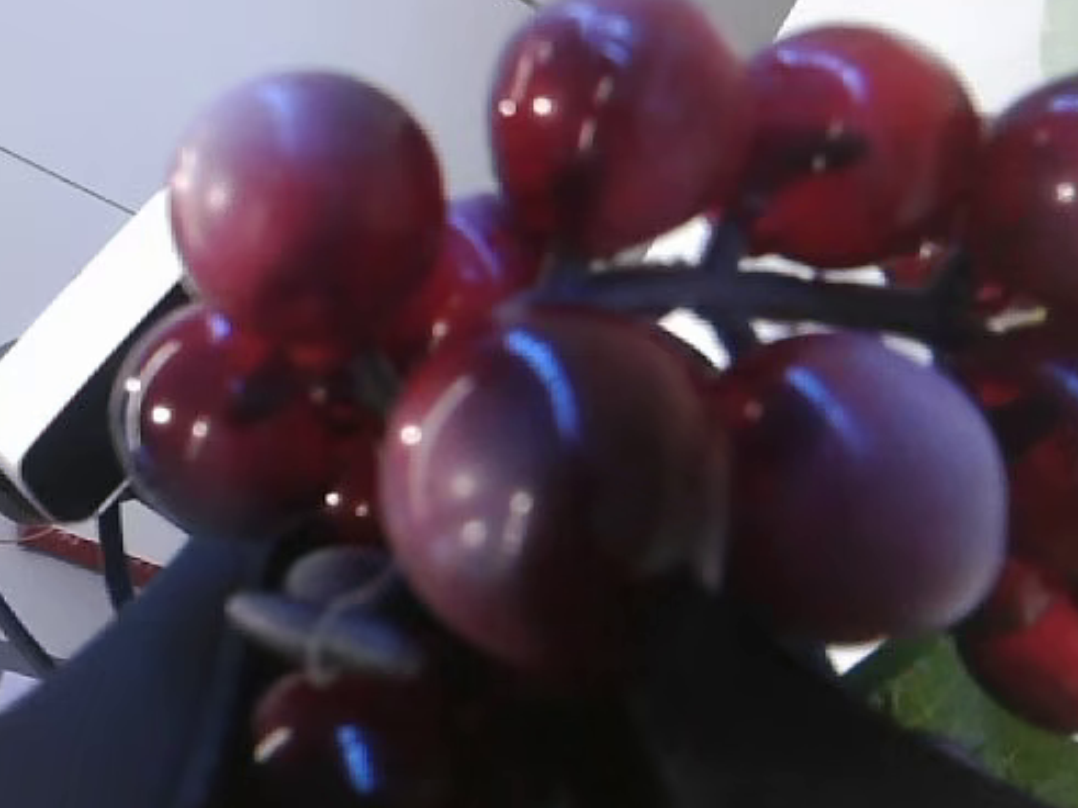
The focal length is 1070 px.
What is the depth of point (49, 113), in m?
1.222
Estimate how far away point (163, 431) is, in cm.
8.6
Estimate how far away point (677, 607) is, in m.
0.082
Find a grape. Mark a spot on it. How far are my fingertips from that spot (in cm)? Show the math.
Where the fingertips would meet: at (416, 472), depth ≈ 12.1 cm
Grape: at (868, 464), depth ≈ 7.7 cm
Forward = object depth - fingertip depth = 7.7 - 12.1 = -4.4 cm
Right of the fingertips ≈ 3.3 cm
Down from the fingertips ≈ -1.0 cm
Distance = √(forward² + right² + down²) = √((-4.4)² + 3.3² + (-1.0)²) = 5.6 cm
